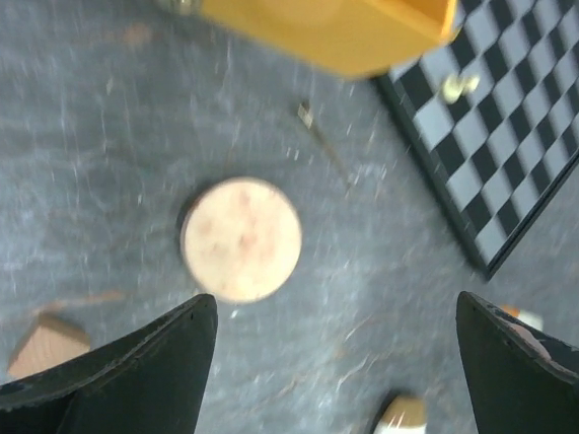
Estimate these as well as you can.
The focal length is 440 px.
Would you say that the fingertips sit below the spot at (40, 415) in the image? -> No.
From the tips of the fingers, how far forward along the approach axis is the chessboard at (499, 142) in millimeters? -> Close to 285 mm.
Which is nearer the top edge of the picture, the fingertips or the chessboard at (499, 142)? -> The chessboard at (499, 142) is closer to the top edge than the fingertips.
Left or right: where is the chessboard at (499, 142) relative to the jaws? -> My answer: right.
